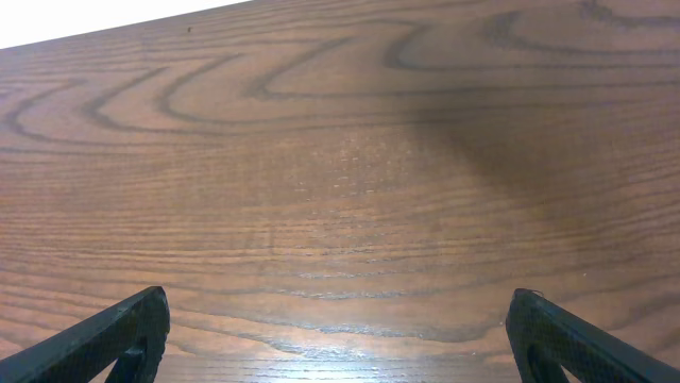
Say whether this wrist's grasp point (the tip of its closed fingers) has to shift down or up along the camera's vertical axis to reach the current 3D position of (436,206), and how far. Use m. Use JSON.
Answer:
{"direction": "up", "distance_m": 0.021}

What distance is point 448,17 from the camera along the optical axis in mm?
313

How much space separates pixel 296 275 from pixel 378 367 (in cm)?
9.7

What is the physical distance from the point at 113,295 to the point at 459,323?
315 mm

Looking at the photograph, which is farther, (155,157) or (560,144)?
(155,157)

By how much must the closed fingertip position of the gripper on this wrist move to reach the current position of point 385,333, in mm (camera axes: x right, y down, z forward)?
(38, 78, 176)

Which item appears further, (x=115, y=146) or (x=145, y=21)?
(x=145, y=21)

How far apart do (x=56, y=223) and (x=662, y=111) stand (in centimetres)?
56.1

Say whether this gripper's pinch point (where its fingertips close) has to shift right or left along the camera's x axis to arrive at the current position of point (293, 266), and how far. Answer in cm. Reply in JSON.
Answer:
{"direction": "left", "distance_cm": 3.7}

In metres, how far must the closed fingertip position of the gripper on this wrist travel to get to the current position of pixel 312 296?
0.20

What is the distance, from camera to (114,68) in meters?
0.39

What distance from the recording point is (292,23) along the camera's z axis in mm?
347

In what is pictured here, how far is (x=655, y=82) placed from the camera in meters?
0.27

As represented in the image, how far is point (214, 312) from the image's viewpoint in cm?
30.3

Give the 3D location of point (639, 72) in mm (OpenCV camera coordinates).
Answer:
(239, -93, 270)

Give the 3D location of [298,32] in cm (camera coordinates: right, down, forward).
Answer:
(-3.9, -15.8, 34.4)

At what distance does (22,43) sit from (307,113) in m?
0.39

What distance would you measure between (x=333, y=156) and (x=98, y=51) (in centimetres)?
31.6

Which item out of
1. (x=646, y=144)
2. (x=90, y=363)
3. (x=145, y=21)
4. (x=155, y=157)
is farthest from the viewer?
(x=145, y=21)

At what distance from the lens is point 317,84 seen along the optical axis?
1.075 ft

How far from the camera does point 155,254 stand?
0.33 metres

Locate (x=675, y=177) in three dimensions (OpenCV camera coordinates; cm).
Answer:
(24.8, -0.9, 25.1)

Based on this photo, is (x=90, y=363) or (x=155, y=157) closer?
(x=90, y=363)

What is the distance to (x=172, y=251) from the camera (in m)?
0.32

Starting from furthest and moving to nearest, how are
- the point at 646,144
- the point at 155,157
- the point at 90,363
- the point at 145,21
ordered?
the point at 145,21, the point at 155,157, the point at 646,144, the point at 90,363

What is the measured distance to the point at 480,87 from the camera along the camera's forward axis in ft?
0.97

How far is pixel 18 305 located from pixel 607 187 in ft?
1.80
